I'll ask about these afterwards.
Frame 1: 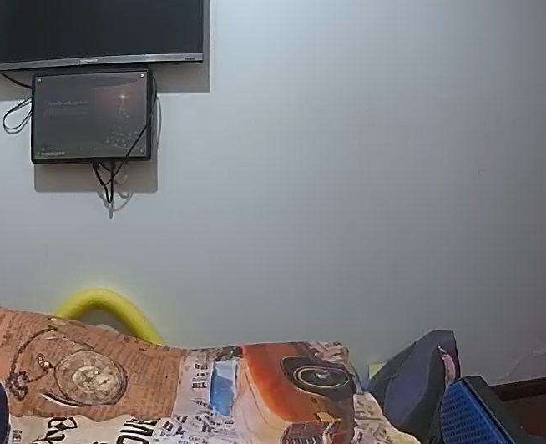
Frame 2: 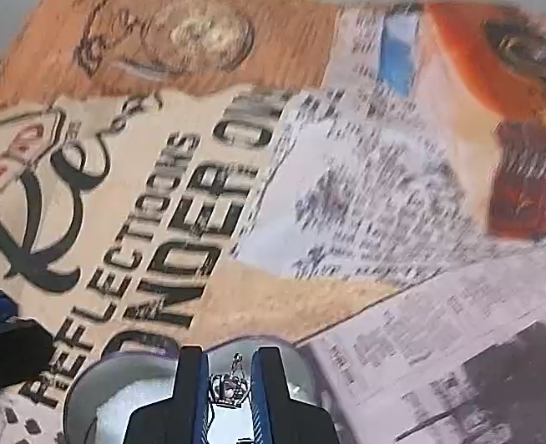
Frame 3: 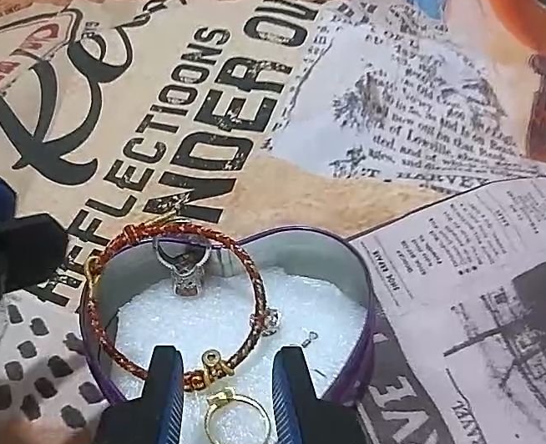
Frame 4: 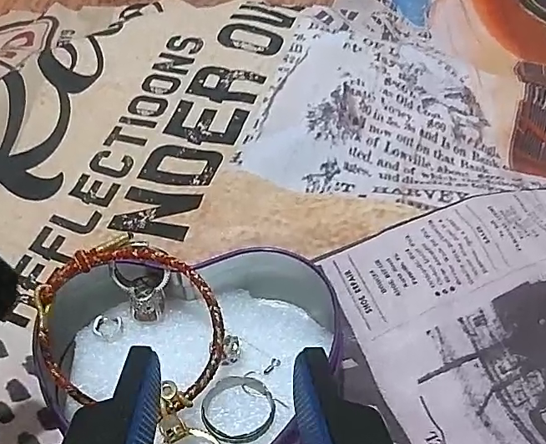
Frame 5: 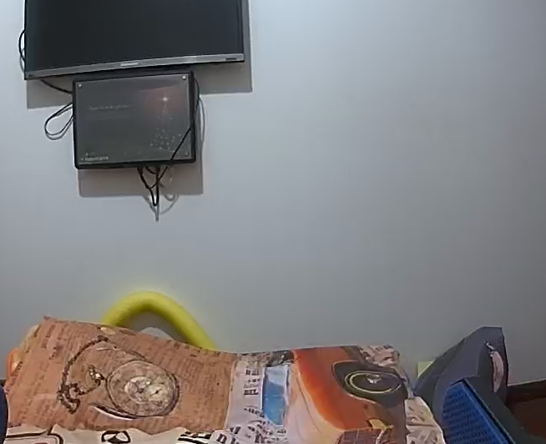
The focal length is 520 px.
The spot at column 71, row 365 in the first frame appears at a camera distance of 3ft.
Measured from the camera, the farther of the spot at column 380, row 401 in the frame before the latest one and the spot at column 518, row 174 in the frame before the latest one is the spot at column 518, row 174 in the frame before the latest one.
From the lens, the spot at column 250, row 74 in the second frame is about 2ft away.
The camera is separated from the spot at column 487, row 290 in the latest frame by 6ft.
